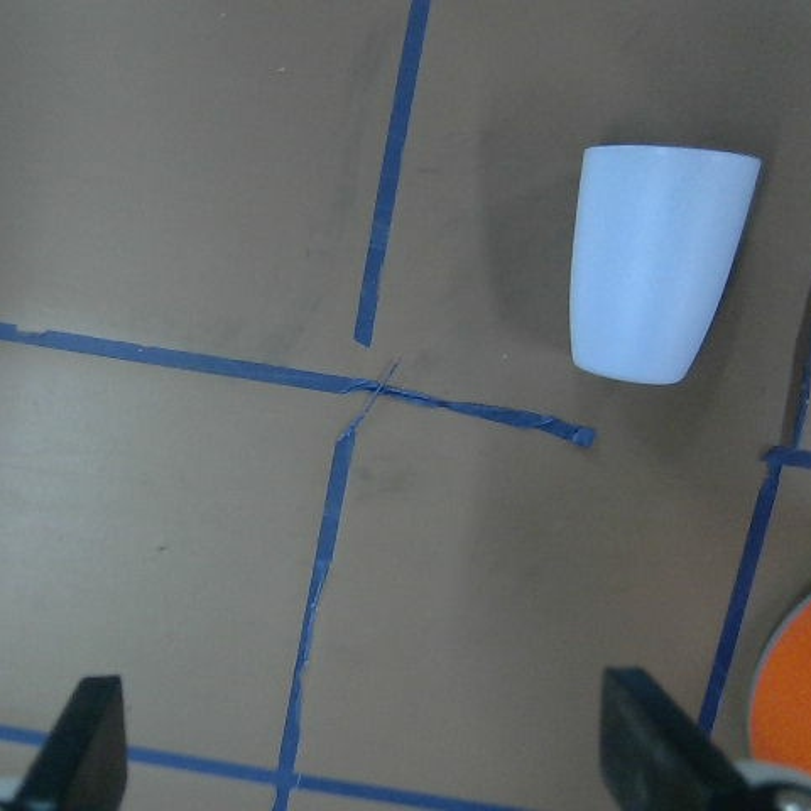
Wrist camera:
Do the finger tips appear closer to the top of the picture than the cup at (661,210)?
No
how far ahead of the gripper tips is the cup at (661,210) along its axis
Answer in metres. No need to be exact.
Roughly 0.21 metres
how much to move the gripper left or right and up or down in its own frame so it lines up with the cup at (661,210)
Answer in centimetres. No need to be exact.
Right by 15 centimetres, up by 12 centimetres
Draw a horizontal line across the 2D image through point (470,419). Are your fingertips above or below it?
Below
